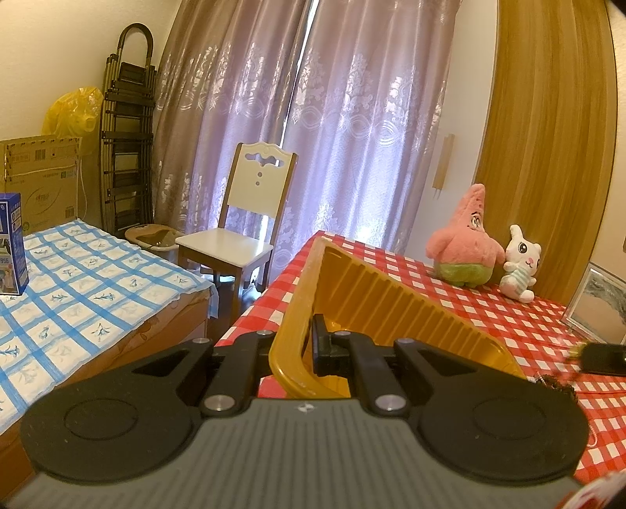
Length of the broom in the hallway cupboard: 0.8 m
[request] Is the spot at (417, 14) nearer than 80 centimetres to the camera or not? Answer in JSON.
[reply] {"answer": false}
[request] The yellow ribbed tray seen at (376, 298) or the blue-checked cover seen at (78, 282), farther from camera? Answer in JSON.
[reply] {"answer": "blue-checked cover"}
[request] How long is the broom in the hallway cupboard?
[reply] It's 0.8 m long.
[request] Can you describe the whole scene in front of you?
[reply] I'm in a room with a table under a checked cloth, where a ribbed yellow bin sits just beyond my gripper and two plush toys stand further back. To the left is another surface with a blue and white cover, and behind it are a cardboard box and a folded black ladder. A pale chair stands in front of long, shiny curtains with light coming through them.
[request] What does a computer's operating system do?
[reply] It manages the computer's hardware and lets other programs run on it.
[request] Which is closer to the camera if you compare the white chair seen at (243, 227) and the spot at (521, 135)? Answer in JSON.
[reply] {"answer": "spot at (521, 135)"}
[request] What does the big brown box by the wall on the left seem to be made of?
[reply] Cardboard.
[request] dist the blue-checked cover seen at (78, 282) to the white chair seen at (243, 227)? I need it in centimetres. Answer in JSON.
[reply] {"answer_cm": 110.0}
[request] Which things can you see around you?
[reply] I can see a yellow bin, two plush toys, a chair, curtains, a folded ladder, a cardboard box, a yellow plastic bag and two cloth-covered surfaces.
